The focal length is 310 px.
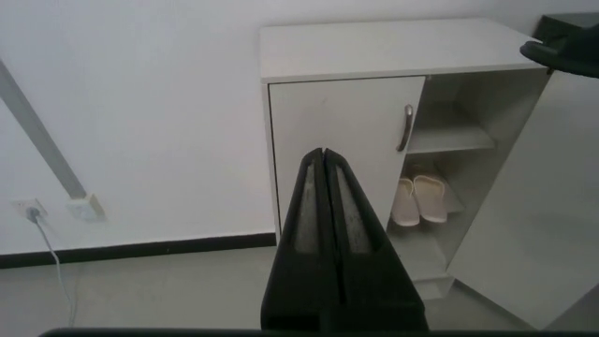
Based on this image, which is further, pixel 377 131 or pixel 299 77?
pixel 377 131

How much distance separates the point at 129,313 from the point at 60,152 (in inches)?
18.86

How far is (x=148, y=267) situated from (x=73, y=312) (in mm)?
219

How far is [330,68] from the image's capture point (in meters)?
0.406

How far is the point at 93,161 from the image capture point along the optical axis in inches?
29.17

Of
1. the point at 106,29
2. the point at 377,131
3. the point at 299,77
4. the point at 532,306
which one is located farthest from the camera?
the point at 532,306

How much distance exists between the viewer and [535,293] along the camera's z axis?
65.9 cm

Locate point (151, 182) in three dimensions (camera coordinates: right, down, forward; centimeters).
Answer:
(-38.9, 2.7, 80.1)

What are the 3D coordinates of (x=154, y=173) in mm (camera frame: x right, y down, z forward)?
(-371, 5, 785)

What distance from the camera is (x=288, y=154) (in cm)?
46.4

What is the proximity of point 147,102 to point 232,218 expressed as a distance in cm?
41.6

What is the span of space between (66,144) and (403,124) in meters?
0.738

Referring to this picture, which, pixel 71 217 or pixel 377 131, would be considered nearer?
pixel 377 131

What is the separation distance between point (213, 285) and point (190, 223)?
0.199 metres

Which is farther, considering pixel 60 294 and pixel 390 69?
pixel 60 294

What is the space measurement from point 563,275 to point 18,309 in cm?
137.1

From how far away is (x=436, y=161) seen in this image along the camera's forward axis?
0.847 m

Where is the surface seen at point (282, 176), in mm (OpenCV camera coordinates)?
(-27, 8, 490)

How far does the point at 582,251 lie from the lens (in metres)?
0.557

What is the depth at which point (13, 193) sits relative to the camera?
78.2 centimetres

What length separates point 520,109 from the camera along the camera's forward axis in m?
0.530

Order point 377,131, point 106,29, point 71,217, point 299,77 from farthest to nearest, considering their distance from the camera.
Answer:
point 71,217 > point 106,29 > point 377,131 > point 299,77

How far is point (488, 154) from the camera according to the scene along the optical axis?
628 millimetres
